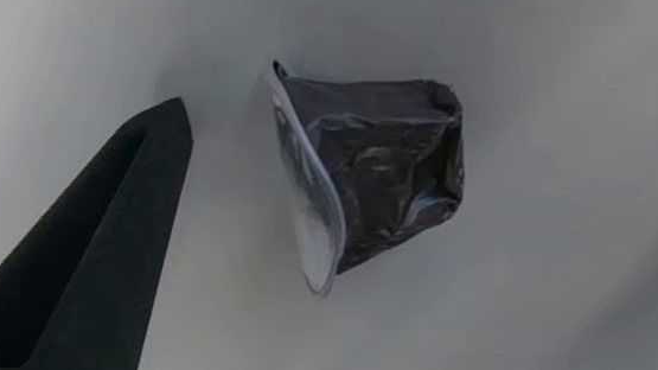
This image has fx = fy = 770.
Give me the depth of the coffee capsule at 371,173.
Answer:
The distance from the camera to the coffee capsule at 371,173 is 10.7 centimeters.
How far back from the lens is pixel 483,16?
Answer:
The scene depth at pixel 483,16 is 11.3 centimeters.
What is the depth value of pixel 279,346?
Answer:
Relative to the camera, pixel 279,346 sits at a depth of 15.7 centimeters.
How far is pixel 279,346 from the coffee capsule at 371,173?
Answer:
The Euclidean distance from pixel 279,346 to the coffee capsule at 371,173 measures 6.3 centimeters.
